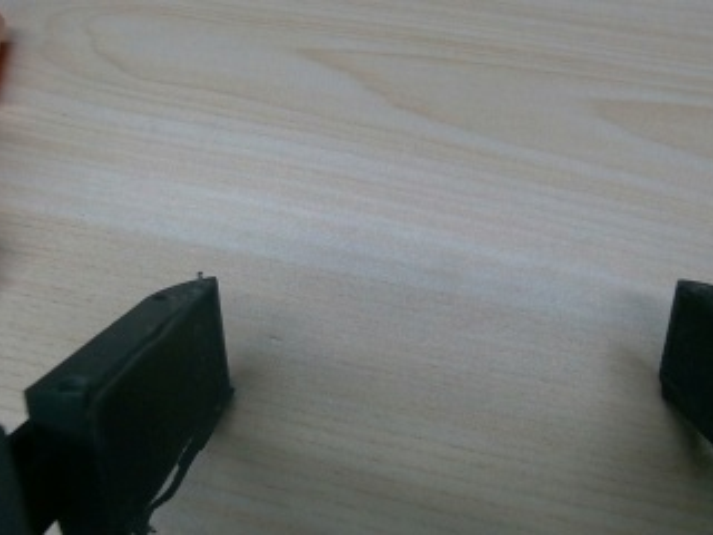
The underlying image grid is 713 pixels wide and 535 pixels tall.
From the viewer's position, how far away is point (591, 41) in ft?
0.464

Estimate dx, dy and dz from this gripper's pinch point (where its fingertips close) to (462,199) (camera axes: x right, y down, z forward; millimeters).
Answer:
(7, -23, 7)

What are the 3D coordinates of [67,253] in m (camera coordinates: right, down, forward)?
(-0.068, -0.003, 0.120)

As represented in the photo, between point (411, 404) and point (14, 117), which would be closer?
point (411, 404)

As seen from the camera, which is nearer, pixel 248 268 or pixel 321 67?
pixel 248 268

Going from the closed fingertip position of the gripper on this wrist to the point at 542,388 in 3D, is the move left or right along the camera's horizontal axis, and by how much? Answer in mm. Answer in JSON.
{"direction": "right", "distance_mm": 19}

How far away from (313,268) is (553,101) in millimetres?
82

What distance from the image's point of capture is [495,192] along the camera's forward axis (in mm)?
118

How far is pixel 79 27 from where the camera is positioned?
160 mm

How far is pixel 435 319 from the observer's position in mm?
104

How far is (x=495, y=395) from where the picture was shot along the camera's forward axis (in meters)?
0.096

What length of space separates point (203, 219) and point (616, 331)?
9.9 centimetres

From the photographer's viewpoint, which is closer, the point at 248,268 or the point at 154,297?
the point at 154,297

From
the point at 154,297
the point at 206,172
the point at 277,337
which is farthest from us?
the point at 206,172

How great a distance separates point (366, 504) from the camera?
8.9 cm

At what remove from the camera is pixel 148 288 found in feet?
0.374

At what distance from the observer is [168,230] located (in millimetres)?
121

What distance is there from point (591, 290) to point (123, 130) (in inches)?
5.03

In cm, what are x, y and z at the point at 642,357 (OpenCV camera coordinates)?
(6.0, 1.9, 9.6)

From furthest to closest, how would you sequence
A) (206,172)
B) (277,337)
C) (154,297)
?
(206,172) > (277,337) > (154,297)

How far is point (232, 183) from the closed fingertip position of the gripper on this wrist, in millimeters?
59

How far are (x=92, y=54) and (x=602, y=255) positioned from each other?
0.157m

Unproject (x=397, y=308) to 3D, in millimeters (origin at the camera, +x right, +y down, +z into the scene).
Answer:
(9, 9, 106)

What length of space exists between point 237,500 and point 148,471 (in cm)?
3.1

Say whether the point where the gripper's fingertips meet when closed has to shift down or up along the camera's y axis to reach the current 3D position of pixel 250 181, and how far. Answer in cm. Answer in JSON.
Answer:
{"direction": "up", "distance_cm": 2.8}

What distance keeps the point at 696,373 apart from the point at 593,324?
27 millimetres

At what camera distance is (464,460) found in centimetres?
9.1
